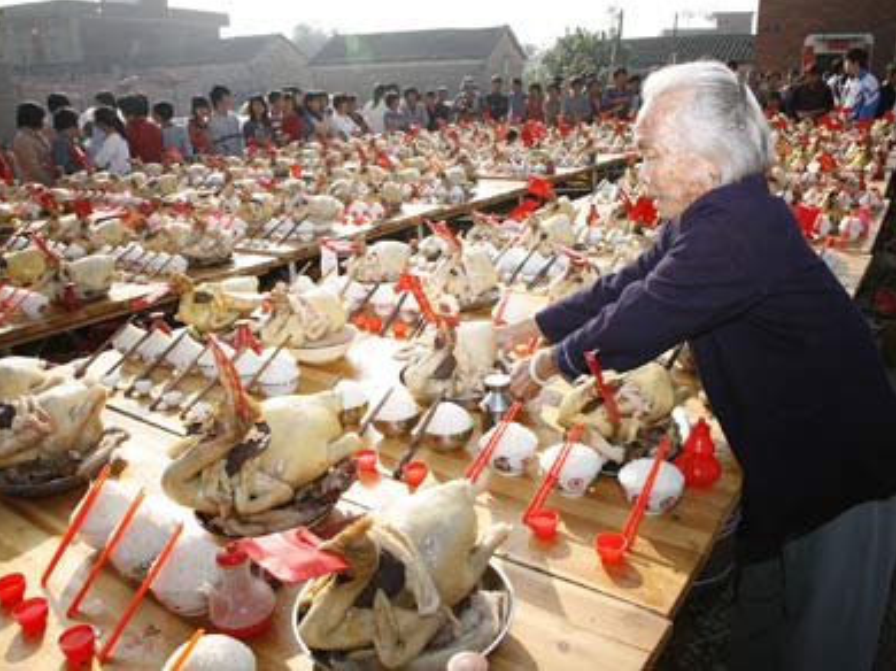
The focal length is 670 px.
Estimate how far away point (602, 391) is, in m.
2.544
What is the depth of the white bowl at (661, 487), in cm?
231.2
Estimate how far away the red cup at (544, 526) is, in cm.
220.7
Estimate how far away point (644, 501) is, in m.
2.217
